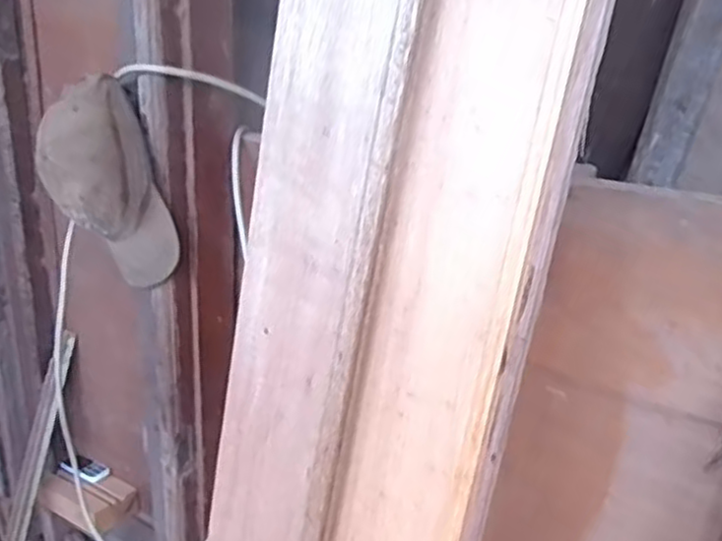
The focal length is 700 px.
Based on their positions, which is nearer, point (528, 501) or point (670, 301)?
point (670, 301)

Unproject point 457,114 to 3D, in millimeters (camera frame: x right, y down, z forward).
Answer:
(63, -101, 490)

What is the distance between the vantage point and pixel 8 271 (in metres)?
1.27

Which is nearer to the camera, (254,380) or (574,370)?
(254,380)

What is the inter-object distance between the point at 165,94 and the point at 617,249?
575 mm

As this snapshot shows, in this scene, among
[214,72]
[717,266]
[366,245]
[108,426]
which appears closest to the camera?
[366,245]

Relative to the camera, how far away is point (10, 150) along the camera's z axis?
1202mm

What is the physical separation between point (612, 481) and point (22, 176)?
3.458 ft

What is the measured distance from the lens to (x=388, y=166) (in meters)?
0.49

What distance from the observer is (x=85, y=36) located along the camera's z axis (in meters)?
1.18

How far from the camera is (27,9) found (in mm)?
1155

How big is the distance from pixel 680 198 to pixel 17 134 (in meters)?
1.02

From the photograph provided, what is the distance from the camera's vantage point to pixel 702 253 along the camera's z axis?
27.71 inches

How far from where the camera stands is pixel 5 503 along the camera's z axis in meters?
1.41

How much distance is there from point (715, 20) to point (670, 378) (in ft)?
1.13

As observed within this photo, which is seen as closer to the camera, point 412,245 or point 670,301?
point 412,245

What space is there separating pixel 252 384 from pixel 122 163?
425mm

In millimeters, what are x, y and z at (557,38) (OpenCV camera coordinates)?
(118, -138, 458)

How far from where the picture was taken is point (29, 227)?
1.25 m

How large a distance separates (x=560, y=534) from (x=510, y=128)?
58.9 centimetres

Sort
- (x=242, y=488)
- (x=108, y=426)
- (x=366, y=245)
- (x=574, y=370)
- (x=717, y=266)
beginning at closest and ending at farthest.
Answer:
(x=366, y=245)
(x=242, y=488)
(x=717, y=266)
(x=574, y=370)
(x=108, y=426)

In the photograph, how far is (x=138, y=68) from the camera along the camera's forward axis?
2.937ft

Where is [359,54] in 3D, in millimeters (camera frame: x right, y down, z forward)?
(-2, -137, 481)
